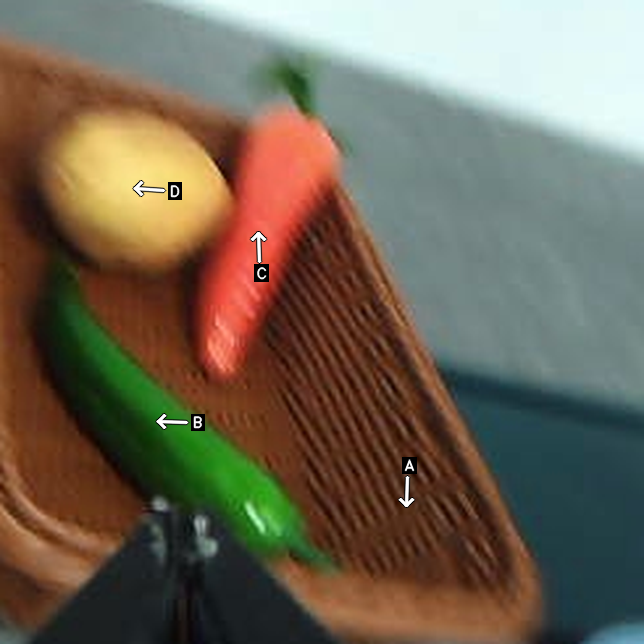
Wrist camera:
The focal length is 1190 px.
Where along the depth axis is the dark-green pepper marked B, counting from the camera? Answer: ~0.408 m
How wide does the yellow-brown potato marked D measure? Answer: ~0.079 m
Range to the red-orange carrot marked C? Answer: ~0.514 m
